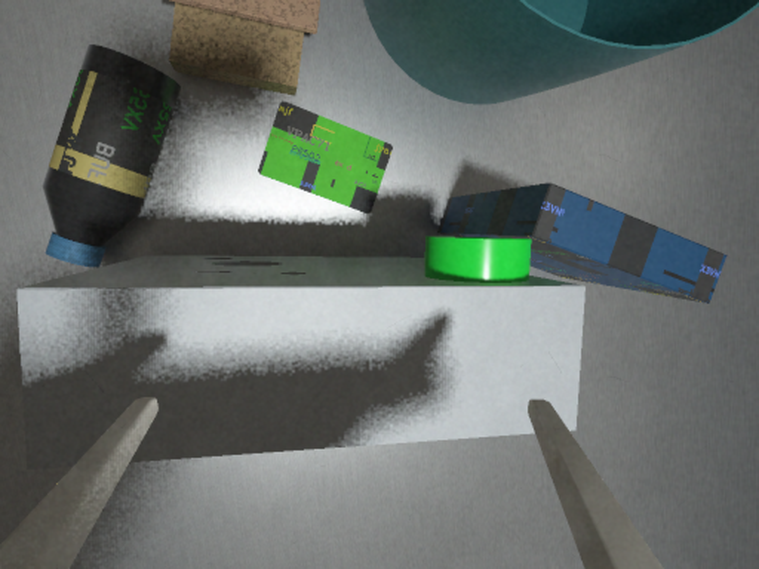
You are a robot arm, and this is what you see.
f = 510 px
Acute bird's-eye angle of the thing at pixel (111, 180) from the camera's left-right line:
70°
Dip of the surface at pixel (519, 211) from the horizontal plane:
90°
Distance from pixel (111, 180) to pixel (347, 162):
6 in
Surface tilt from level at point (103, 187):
23°
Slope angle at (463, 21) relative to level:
86°
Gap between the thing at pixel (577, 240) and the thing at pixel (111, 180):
8 in
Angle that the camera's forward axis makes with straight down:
14°
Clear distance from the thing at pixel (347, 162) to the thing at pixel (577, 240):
2 in
